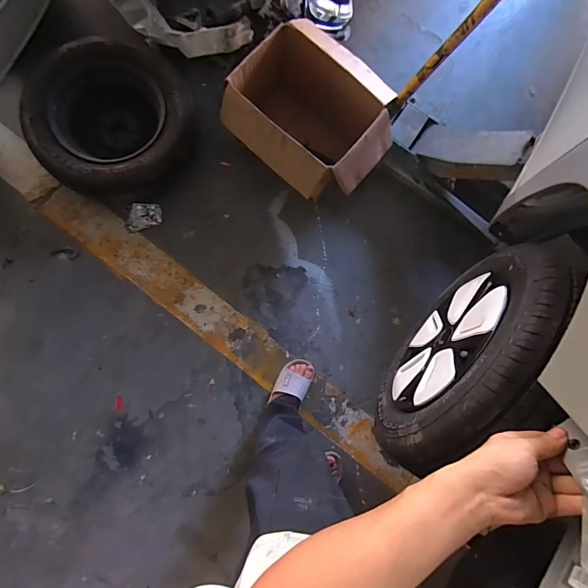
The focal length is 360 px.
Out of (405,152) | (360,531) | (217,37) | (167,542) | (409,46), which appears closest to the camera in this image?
(360,531)

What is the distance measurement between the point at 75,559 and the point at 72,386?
1.672 feet

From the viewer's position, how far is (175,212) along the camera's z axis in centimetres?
122.8

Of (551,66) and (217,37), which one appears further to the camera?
(551,66)

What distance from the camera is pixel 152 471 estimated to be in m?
1.142

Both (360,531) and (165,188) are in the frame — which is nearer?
(360,531)

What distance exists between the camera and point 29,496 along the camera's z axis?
3.570ft

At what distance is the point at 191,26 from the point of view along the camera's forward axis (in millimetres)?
1186

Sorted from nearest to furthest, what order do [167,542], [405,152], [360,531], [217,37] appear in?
[360,531]
[217,37]
[167,542]
[405,152]

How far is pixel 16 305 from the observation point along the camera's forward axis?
1113 mm

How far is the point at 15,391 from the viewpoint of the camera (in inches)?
43.57

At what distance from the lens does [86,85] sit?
1.128 m

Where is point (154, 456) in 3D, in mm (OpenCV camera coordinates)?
(-442, 514, 1145)

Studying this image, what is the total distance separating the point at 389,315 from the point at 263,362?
465mm

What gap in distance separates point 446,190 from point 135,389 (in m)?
1.244

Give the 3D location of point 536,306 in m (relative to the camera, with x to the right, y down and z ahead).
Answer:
(0.374, 0.020, 0.559)

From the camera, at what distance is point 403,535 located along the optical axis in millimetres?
322

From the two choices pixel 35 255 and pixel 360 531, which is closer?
pixel 360 531

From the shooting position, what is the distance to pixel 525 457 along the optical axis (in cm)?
34.3

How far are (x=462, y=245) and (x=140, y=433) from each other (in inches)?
50.13

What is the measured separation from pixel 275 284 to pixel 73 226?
689 millimetres

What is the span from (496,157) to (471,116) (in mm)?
364

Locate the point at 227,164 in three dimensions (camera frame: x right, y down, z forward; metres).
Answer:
(-0.231, -0.448, 1.256)
